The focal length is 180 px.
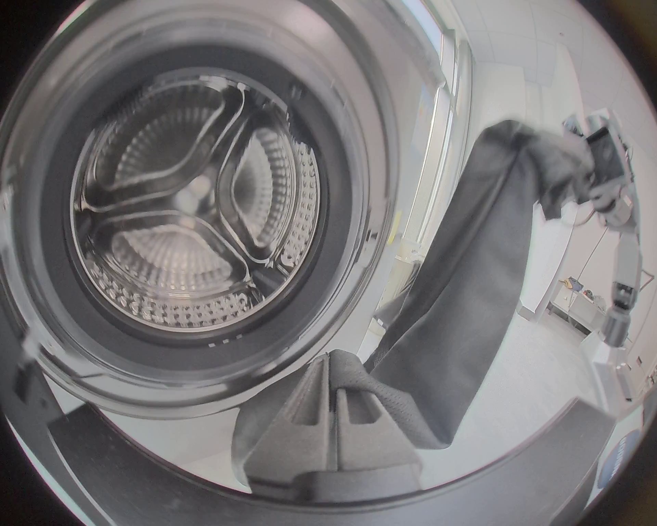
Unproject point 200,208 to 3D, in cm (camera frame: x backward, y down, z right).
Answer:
(-31.8, -11.5, -27.1)

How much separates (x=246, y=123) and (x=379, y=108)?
1.017 feet

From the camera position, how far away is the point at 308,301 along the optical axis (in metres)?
0.249

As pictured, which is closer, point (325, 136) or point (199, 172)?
point (325, 136)

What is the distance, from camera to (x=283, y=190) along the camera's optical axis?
17.89 inches

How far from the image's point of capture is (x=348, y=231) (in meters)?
0.216

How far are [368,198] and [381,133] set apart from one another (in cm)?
8.2

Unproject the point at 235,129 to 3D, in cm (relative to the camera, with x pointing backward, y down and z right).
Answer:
(-29.4, -28.2, -19.6)

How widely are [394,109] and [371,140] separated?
5.5 cm

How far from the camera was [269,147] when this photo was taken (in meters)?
0.377

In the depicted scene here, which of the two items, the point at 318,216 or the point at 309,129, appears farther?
the point at 318,216

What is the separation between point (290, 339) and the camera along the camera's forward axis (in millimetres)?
228

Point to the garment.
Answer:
(466, 287)

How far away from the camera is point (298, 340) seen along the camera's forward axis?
245 millimetres

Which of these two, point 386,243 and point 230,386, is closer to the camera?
point 230,386

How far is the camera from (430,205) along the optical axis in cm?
180.7

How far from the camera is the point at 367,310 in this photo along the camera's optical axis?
349mm

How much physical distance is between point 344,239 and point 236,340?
0.667 feet
